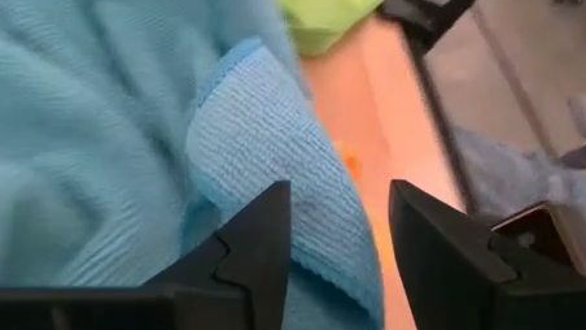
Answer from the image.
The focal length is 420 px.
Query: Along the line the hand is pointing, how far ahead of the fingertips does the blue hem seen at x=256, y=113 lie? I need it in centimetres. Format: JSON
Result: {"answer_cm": 1.9}
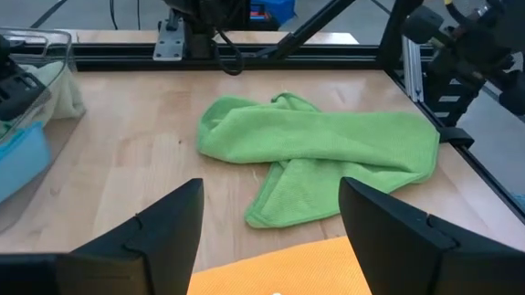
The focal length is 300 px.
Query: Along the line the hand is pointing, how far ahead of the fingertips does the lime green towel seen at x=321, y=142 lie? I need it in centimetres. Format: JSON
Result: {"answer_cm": 25.7}
